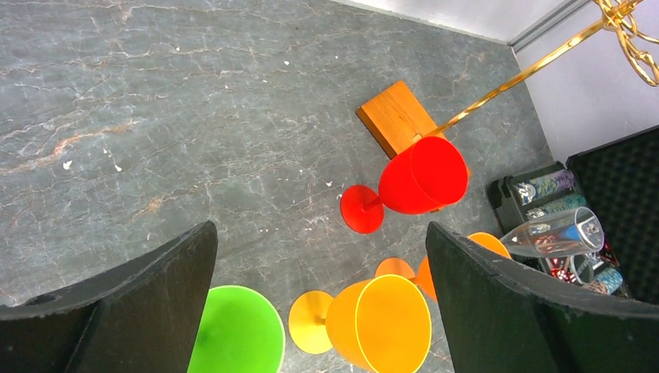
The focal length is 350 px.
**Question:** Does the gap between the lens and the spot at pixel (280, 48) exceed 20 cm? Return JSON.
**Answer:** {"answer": true}

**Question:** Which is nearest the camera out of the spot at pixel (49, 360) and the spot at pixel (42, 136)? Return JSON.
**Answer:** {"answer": "spot at pixel (49, 360)"}

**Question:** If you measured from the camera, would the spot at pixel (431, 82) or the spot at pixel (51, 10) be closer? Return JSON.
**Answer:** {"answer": "spot at pixel (51, 10)"}

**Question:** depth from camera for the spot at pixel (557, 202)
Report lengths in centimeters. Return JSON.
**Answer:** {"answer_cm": 66.1}

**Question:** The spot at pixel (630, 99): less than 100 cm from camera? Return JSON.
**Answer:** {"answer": true}

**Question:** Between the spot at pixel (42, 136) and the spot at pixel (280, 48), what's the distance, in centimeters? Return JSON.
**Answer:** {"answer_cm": 33.3}

